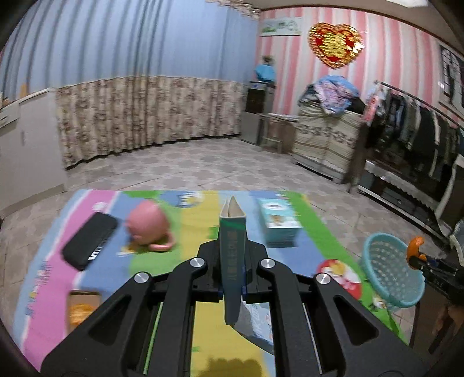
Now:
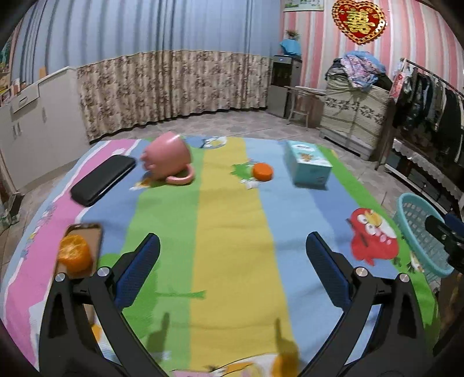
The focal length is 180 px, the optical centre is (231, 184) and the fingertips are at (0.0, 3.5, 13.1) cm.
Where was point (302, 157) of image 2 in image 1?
[272, 220]
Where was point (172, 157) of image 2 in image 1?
[154, 227]
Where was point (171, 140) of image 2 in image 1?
[151, 209]
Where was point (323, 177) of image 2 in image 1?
[292, 236]
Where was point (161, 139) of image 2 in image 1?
[142, 206]
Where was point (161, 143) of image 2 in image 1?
[143, 212]
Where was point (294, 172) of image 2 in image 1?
[265, 234]
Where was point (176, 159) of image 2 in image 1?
[157, 228]
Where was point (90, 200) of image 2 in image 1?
[83, 265]
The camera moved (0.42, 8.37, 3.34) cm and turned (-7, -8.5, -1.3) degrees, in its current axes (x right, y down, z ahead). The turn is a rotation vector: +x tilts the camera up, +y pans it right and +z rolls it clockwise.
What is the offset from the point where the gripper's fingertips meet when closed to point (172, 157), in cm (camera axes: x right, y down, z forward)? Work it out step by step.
Same point in image 1: (154, 227)
Lens distortion: too large to triangulate
Estimated depth: about 28.8 cm
Right of the camera: about -9.9 cm
Down from the camera: about -4.6 cm
From the fingertips = (right, down, depth) - fingertips = (-9.9, -4.6, 28.8) - (0.0, 3.5, 13.1) = (-9.9, -8.1, 15.7) cm
Between the fingers? no
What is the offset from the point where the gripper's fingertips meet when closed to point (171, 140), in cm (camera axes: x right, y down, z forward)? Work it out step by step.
Same point in image 1: (151, 209)
Lens distortion: too large to triangulate
Estimated depth: about 28.8 cm
Right of the camera: about -10.3 cm
Down from the camera: about -7.4 cm
From the fingertips = (right, down, depth) - fingertips = (-10.3, -7.4, 28.8) - (0.0, 3.5, 13.1) = (-10.3, -10.9, 15.7) cm
Between the fingers? no
